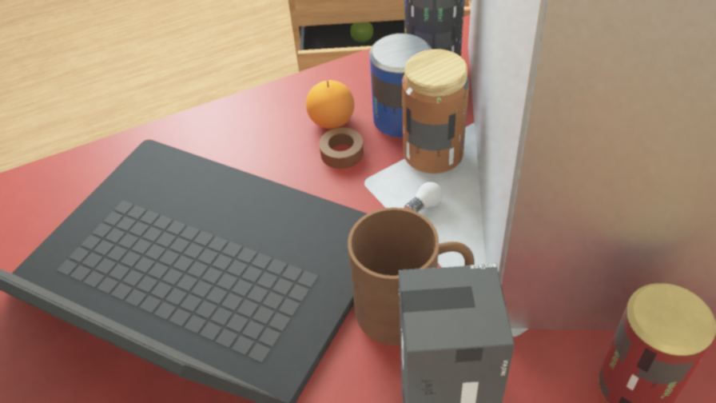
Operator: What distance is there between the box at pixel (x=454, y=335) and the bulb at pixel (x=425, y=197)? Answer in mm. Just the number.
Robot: 324
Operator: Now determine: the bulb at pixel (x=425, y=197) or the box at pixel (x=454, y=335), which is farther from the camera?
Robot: bulb
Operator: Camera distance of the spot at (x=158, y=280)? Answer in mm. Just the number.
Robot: 731
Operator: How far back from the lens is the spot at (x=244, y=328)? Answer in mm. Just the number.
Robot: 685
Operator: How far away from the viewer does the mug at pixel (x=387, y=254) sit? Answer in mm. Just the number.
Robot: 695
